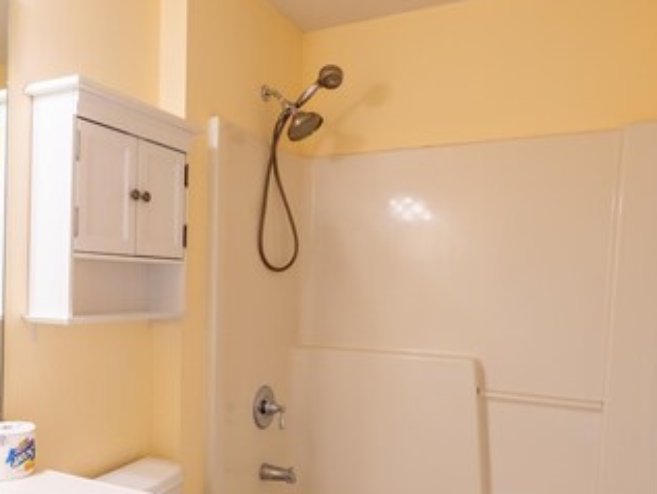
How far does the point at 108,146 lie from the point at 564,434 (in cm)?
177

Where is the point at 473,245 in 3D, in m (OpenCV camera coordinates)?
(0.54, 0.01, 2.26)

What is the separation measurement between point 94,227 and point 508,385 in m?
1.58

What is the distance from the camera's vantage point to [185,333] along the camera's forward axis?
1.77 m

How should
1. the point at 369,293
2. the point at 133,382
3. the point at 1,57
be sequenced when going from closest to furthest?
the point at 1,57, the point at 133,382, the point at 369,293

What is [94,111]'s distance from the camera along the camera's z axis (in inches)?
53.4

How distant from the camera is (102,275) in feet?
5.08

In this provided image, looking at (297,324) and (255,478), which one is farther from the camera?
(297,324)

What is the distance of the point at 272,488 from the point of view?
6.93ft

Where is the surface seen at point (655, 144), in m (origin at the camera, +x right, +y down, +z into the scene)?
(1.06, -0.33, 2.04)

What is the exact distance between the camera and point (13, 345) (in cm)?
132

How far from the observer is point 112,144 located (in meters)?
1.42

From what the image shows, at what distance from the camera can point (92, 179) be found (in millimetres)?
1357

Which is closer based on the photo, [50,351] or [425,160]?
[50,351]

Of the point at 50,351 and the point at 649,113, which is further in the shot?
the point at 649,113

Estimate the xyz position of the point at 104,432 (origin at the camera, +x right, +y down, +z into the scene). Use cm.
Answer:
(-66, 54, 157)

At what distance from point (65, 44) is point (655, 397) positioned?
2.09 m

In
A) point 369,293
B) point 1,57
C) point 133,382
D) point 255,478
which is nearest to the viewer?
point 1,57

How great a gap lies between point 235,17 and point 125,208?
0.99 metres

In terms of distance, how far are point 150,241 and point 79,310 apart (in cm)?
27

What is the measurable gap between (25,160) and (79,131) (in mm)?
172

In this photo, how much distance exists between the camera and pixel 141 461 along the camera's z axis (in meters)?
1.66

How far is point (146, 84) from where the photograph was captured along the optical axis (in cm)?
179
